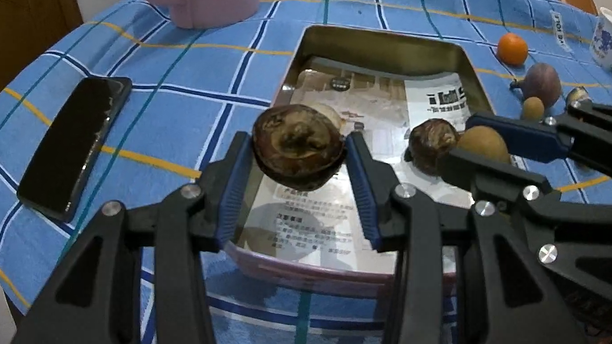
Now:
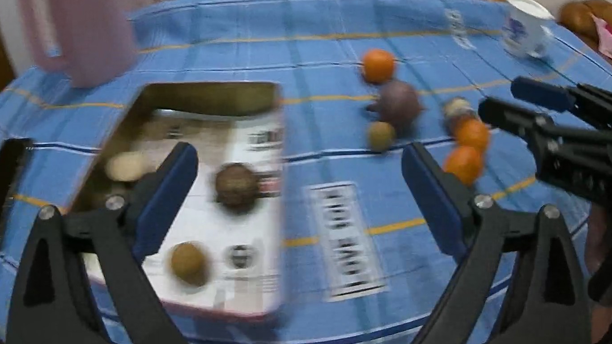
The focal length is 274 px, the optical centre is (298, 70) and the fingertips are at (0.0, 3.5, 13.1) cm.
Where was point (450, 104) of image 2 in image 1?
[574, 93]
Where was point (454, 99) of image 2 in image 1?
[577, 89]
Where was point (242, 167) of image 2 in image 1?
[448, 124]
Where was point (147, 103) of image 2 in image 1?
[308, 49]
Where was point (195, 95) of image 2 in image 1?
[360, 47]
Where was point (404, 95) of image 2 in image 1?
[552, 76]
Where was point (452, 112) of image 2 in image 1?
[577, 100]
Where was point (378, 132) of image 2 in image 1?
[532, 106]
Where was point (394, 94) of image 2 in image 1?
[544, 73]
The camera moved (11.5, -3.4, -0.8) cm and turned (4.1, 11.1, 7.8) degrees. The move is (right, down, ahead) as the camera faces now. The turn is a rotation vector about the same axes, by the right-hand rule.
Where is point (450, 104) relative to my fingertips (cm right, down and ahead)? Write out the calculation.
Match in image 1: (574, 93)
Lens distortion: too large to triangulate
Estimated depth ≈ 24.9 cm
Right of the camera ≈ 15.7 cm
Down from the camera ≈ 3.5 cm
From the fingertips = (right, down, depth) − fingertips = (15.7, 3.5, 24.9) − (0.0, 3.5, 13.1) = (15.7, 0.0, 11.8) cm
Between the fingers? no
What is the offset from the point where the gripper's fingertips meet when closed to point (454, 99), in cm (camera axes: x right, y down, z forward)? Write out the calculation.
Match in image 1: (577, 89)
Lens distortion: too large to triangulate
Estimated depth ≈ 25.0 cm
Right of the camera ≈ 16.3 cm
Down from the camera ≈ 3.1 cm
From the fingertips = (right, down, depth) − fingertips = (16.3, 3.1, 25.0) − (0.0, 3.5, 13.1) = (16.3, -0.4, 11.9) cm
Between the fingers? no
